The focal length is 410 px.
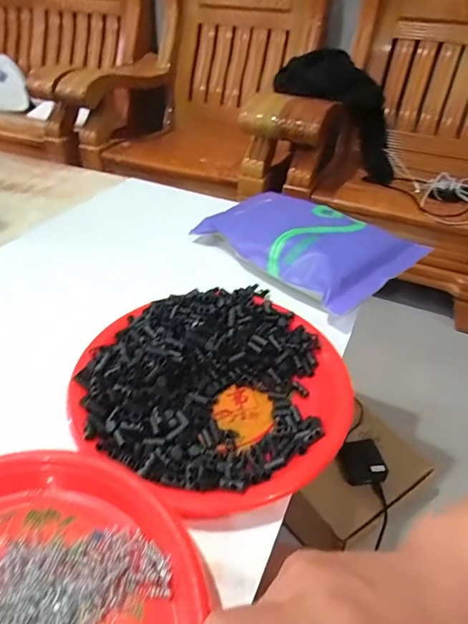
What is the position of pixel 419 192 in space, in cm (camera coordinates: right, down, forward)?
(60.1, -38.8, 132.5)

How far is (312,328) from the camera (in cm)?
44.8

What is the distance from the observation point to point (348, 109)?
136.4cm

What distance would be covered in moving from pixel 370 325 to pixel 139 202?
40.67 inches

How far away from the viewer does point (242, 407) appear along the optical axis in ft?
1.28

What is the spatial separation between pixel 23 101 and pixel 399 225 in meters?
1.78

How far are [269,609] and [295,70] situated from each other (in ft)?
4.71

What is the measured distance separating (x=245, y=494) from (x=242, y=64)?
1.74 m

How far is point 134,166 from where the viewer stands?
1.46 m

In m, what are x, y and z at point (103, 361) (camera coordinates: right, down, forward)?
(-0.122, 0.046, 0.382)

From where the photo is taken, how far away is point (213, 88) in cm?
176.0

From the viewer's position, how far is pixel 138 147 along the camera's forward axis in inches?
64.12

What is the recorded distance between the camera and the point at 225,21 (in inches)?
58.13

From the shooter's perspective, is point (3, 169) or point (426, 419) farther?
point (426, 419)

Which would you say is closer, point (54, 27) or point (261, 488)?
point (261, 488)

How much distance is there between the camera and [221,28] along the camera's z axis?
151.0cm

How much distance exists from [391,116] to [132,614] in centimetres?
174.5

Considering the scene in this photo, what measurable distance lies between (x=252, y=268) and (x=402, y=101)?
1322mm

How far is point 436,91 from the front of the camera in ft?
4.74

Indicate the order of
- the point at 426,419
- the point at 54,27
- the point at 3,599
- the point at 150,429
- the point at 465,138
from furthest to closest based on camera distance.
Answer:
the point at 54,27
the point at 465,138
the point at 426,419
the point at 150,429
the point at 3,599

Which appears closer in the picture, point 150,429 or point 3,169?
point 150,429

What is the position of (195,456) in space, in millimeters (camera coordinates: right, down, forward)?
(-32, 117, 331)

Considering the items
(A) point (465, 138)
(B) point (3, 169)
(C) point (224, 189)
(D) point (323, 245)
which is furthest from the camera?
(A) point (465, 138)
